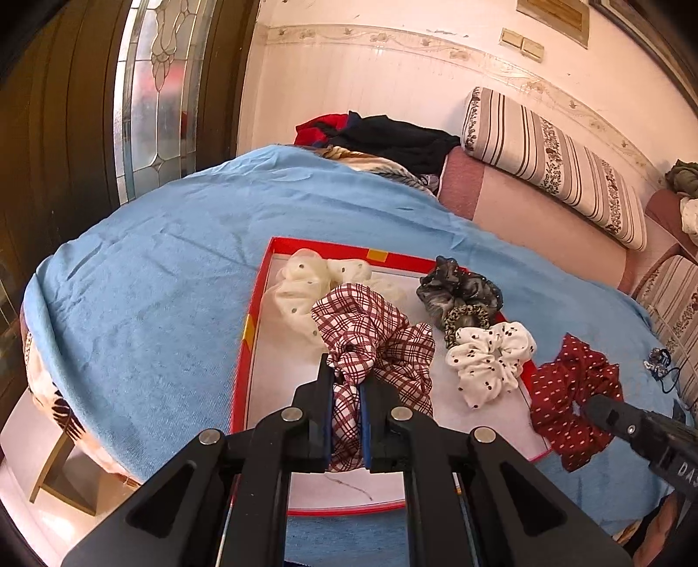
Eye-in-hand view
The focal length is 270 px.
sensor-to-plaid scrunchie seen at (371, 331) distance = 4.7 inches
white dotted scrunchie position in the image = (489, 357)
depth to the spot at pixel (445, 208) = 25.8 inches
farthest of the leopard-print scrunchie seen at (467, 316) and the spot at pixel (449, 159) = The spot at pixel (449, 159)
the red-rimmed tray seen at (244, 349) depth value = 7.0 inches
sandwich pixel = Can't see any sandwich
